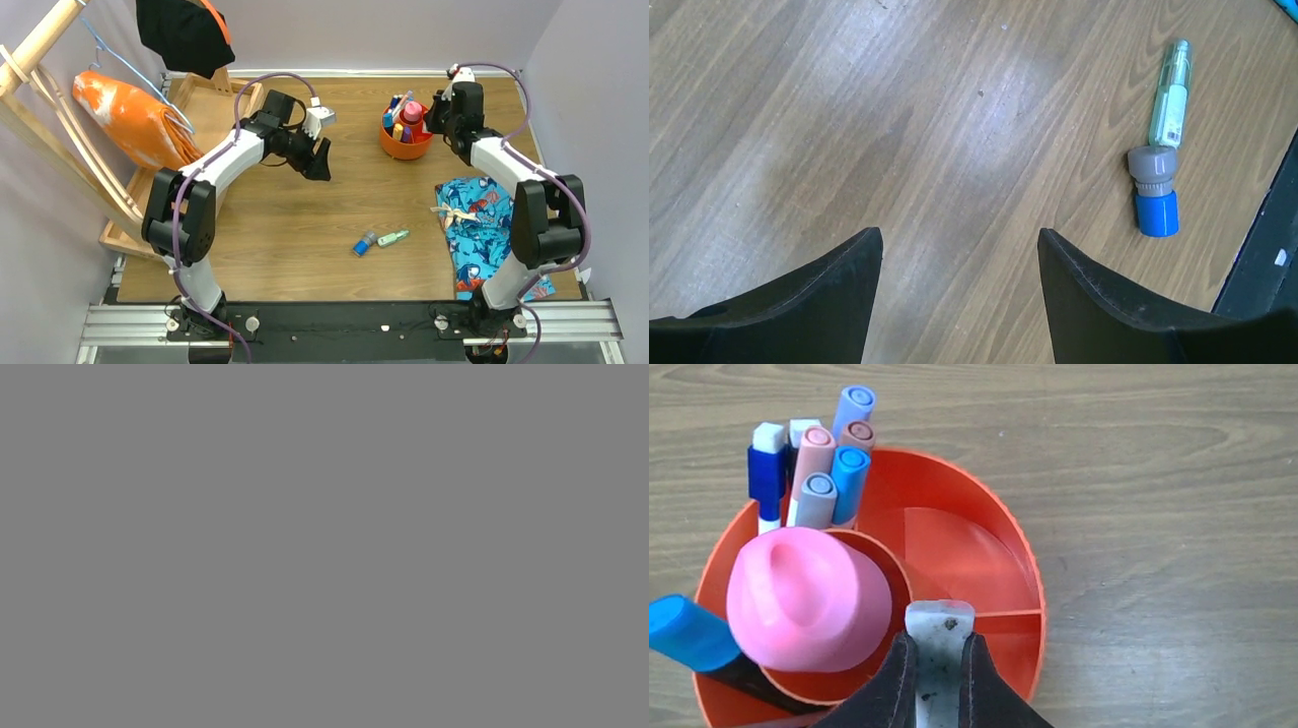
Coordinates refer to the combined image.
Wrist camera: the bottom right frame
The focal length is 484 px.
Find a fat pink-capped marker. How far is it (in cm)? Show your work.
Pixel: (807, 599)
Opposite edges: (727, 599), (892, 599)
Size in the image = 892 − 727 = 165 px
Actual size ≈ 4.9 cm
Depth = focal length × actual size ÷ size in the image = 484 × 4.9 ÷ 165 = 14.4 cm
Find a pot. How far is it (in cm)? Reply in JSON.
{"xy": [967, 551], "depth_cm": 25.7}
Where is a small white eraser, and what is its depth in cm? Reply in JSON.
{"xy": [939, 624], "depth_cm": 13.9}
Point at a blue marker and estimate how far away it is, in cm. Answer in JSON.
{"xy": [685, 634], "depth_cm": 17.3}
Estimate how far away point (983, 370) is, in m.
0.309
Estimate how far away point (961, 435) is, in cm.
30.3
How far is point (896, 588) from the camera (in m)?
0.167
